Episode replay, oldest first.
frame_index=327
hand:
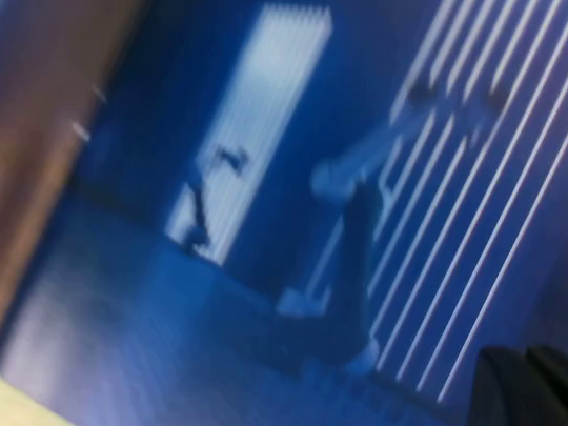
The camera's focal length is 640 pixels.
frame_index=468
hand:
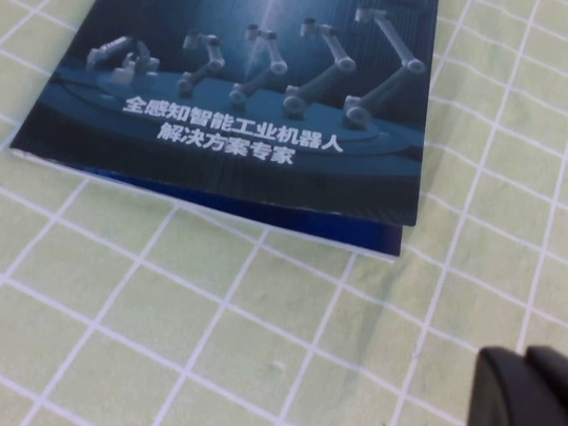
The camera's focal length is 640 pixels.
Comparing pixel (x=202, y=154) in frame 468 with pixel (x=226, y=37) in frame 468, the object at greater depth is pixel (x=226, y=37) in frame 468.
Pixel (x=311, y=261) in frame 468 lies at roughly 34.1cm from the camera.
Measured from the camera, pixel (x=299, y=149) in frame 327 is 16.6cm away.
